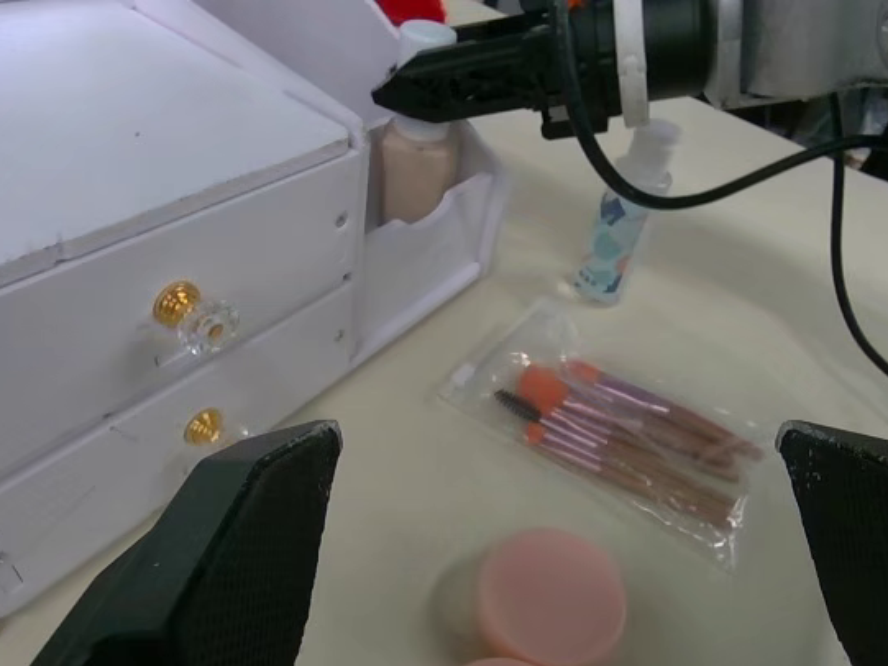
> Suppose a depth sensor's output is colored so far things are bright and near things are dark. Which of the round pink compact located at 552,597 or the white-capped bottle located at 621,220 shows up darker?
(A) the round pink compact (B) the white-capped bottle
(A) the round pink compact
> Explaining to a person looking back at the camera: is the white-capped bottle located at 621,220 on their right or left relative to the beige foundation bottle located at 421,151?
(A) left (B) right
(A) left
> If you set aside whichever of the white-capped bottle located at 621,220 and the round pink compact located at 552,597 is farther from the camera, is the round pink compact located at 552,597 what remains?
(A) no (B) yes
(B) yes
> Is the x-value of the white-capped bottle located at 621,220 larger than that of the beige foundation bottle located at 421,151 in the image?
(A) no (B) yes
(B) yes
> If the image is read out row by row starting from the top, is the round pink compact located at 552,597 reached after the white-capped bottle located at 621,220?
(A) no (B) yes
(B) yes
